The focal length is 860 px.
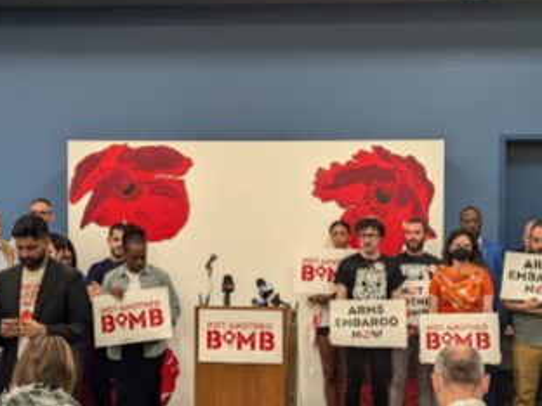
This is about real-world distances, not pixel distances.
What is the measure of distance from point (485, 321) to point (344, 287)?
3.51 feet

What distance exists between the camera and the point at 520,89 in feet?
25.0

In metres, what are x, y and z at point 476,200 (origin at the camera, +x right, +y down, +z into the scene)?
(1.82, -0.01, 7.60)

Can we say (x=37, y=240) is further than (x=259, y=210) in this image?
No

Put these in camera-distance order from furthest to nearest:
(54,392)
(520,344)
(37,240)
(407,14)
(407,14) > (520,344) > (37,240) > (54,392)

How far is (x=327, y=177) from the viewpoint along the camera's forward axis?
282 inches

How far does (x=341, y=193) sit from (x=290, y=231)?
0.52m

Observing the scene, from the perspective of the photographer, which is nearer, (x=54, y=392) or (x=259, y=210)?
(x=54, y=392)

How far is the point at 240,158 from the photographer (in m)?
7.22

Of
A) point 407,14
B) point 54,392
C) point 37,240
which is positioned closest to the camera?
point 54,392

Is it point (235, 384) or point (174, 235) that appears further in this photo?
point (174, 235)

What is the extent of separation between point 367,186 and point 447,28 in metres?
1.66

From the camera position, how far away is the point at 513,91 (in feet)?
25.0

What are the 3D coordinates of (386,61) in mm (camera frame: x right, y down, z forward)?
(1017, -1231, 7689)

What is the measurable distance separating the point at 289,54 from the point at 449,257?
251 centimetres

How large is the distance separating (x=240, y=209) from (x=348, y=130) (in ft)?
4.20

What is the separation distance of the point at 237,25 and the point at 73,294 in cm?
345

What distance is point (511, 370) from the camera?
6.55m

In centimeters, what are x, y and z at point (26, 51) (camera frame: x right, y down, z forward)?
(-220, -136, 788)

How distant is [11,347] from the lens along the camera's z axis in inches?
204

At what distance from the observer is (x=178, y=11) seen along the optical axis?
781cm

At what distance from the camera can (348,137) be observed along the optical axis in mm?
7684

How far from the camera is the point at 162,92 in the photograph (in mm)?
7806
